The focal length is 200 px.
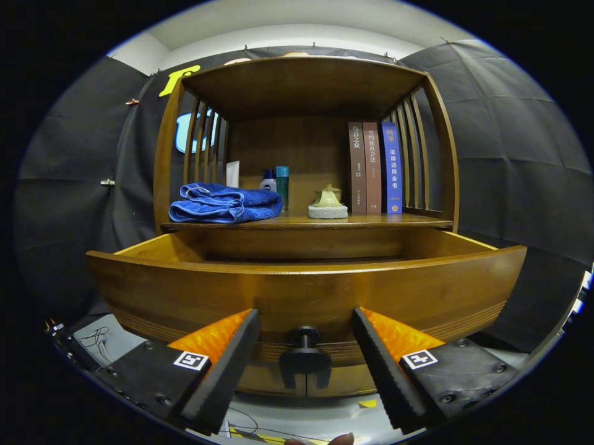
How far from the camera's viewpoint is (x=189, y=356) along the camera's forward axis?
0.201ft

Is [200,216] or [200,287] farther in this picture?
[200,216]

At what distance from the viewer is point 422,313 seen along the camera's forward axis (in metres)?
0.136

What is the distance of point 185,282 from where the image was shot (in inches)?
5.59

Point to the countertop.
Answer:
(340, 220)

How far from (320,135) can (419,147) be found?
13.25 inches

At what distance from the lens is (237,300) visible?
14.1cm

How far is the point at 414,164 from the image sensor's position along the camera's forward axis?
1.372 feet

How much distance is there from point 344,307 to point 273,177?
20.26 inches

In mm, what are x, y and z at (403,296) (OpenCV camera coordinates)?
(85, 68, 136)

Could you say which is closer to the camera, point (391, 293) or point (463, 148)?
point (391, 293)

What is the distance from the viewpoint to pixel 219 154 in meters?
0.593

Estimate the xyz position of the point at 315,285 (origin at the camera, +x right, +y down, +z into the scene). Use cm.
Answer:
(1.3, 5.1, 13.7)

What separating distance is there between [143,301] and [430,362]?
237 millimetres

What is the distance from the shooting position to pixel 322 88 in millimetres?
404

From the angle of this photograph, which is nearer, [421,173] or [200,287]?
[200,287]

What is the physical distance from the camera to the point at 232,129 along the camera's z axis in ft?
2.058

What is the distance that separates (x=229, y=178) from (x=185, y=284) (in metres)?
0.493

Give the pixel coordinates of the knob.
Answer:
[304, 339]
